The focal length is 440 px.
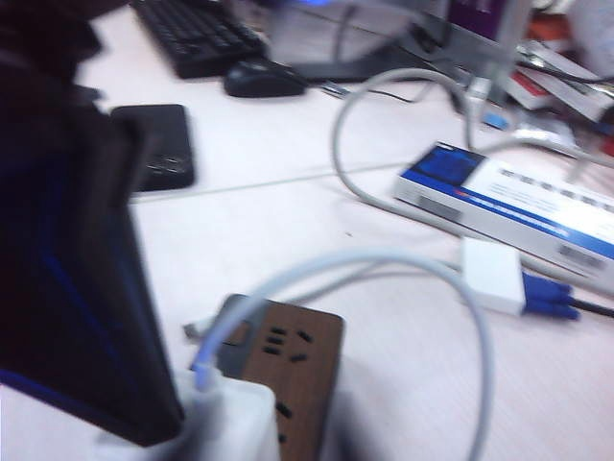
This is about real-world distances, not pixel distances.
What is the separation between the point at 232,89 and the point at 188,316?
37.0 centimetres

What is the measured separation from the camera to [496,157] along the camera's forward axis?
0.49 metres

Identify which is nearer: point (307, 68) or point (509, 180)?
point (509, 180)

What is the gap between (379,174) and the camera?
0.44 m

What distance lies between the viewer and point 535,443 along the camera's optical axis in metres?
0.23

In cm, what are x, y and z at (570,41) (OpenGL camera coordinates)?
(35.7, 25.9, -60.6)

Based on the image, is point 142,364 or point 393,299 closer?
point 142,364

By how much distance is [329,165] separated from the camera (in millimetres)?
447

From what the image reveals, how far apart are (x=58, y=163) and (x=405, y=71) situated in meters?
0.33

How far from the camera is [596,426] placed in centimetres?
23.7

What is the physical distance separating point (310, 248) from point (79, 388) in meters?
0.24

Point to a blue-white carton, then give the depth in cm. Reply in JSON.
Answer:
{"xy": [517, 198], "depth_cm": 37.5}

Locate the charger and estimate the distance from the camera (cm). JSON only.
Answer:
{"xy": [229, 423], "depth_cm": 12.5}

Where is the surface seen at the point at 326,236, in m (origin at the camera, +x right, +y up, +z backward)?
(0.011, -0.006, -0.353)

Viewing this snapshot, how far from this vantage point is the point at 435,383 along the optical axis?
0.25m

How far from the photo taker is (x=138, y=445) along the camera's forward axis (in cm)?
11.9

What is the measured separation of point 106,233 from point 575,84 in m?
0.60

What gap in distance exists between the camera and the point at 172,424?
0.394ft

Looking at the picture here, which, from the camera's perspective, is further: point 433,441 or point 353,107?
point 353,107
